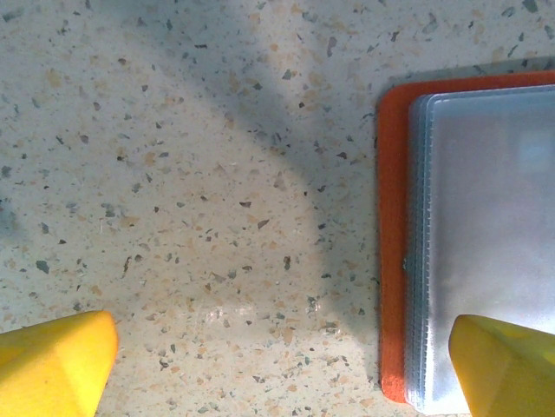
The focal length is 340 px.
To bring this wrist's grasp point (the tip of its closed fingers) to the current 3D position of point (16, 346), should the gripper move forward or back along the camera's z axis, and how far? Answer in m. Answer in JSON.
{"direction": "back", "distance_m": 0.022}

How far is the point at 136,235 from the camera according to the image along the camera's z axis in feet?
0.325

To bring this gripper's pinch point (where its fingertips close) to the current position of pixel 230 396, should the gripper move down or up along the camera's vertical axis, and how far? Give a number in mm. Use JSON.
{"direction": "down", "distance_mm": 29}

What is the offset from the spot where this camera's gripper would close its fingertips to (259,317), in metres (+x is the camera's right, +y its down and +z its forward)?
(-0.007, 0.000, 0.013)

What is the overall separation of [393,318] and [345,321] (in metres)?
0.015

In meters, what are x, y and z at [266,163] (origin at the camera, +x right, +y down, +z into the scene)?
(-0.003, -0.013, 0.096)

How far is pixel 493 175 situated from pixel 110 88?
0.104 metres

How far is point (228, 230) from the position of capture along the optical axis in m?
0.100

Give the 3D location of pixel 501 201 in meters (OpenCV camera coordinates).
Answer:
(0.060, -0.002, 0.089)

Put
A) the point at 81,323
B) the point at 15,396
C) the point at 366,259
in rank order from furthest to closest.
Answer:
the point at 366,259 > the point at 81,323 > the point at 15,396

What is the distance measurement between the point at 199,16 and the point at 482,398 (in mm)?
118

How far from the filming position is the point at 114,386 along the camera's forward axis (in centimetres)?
10.9

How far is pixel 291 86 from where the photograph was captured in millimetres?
92

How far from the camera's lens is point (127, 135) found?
9.3cm

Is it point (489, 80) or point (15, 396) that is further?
point (489, 80)

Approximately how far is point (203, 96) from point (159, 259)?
4.9 centimetres

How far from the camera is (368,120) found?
9.5 centimetres

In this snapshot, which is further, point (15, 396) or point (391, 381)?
point (391, 381)

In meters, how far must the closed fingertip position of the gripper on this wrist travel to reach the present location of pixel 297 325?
0.016

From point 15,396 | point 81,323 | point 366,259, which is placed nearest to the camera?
point 15,396

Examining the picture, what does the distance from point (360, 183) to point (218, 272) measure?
5.0cm

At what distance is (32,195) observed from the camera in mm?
95

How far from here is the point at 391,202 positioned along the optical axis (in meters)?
0.097

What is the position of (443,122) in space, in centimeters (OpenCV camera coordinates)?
(4.2, -2.2, 8.4)

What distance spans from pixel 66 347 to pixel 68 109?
0.061 meters

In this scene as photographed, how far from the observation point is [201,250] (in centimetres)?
10.1

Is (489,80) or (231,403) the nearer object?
(489,80)
